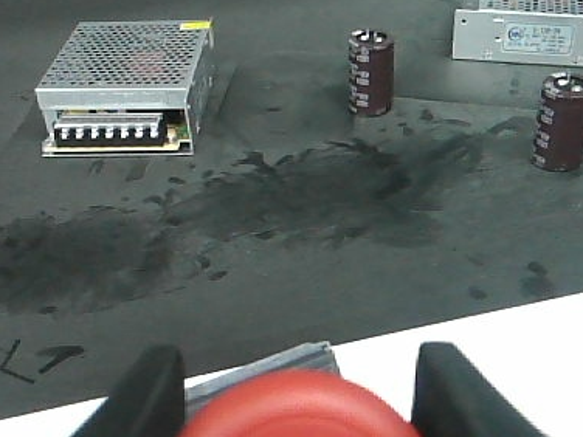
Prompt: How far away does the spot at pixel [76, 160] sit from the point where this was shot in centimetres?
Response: 48.7

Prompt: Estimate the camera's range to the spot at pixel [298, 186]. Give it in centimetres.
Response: 45.2

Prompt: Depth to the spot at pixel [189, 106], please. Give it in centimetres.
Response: 47.8

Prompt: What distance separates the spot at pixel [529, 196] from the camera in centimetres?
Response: 43.4

